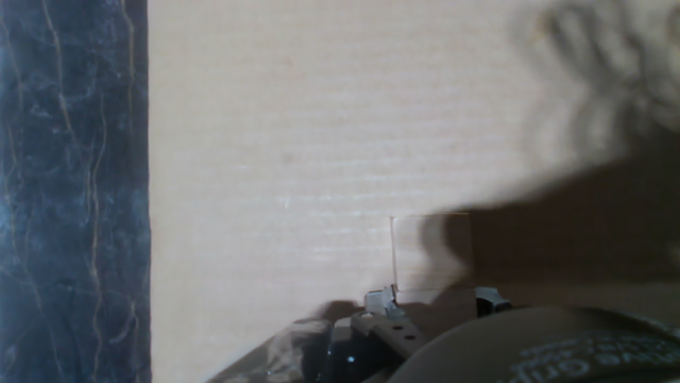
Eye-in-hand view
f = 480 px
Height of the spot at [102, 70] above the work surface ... 0.0 in.
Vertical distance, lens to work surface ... 8.8 in.
